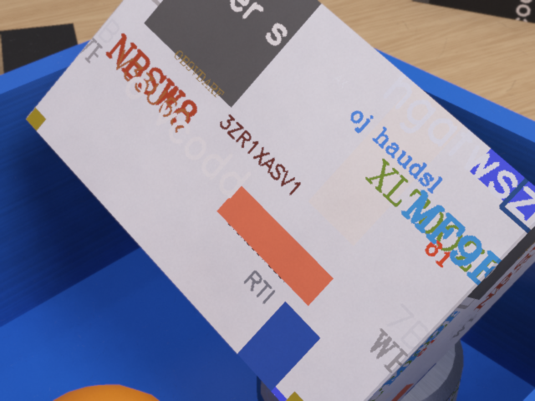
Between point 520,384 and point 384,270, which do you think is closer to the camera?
point 384,270

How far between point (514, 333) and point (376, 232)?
0.139 m

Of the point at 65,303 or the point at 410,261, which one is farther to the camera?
the point at 65,303

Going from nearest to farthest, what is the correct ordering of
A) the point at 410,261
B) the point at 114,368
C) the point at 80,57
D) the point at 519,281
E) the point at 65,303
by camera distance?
the point at 410,261 → the point at 80,57 → the point at 519,281 → the point at 114,368 → the point at 65,303

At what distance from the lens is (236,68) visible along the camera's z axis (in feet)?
1.046

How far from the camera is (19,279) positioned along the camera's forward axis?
0.425 meters

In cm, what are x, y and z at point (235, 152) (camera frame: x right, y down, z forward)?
(-1.1, -1.6, 31.4)

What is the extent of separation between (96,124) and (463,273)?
0.143 metres

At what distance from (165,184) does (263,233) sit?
42 millimetres

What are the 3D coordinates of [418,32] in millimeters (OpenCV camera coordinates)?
(111, -123, 677)

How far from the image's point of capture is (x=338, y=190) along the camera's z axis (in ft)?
0.981

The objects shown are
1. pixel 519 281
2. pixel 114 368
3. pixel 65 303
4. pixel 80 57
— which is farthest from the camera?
pixel 65 303

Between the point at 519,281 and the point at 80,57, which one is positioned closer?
the point at 80,57

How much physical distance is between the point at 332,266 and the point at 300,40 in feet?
0.254

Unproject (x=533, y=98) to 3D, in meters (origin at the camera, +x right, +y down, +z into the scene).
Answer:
(0.175, -0.067, 0.607)

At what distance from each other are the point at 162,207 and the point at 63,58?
10.8 centimetres

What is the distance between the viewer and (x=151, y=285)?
454 mm

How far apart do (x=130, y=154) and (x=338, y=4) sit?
41.9 centimetres

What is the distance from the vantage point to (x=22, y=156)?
39.3cm

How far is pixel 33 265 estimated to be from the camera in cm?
42.7

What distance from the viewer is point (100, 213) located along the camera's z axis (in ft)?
1.455

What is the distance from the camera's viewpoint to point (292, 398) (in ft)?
0.968

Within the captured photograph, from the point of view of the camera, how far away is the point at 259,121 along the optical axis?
313mm
